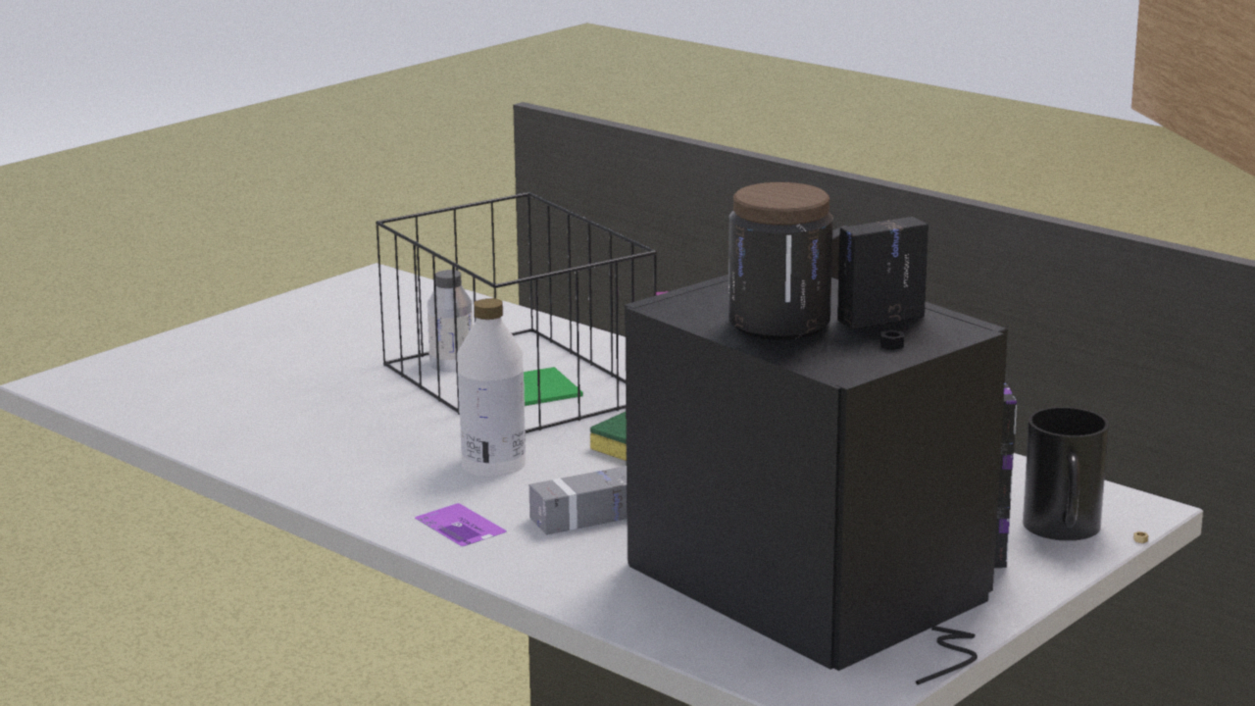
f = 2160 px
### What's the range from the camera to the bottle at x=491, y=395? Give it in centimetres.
220 cm.

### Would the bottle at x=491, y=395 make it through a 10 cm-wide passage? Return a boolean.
True

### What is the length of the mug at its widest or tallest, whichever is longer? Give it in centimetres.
13 cm.

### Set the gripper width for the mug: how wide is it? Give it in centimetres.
7 cm.

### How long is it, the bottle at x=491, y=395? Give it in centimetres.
19 cm.

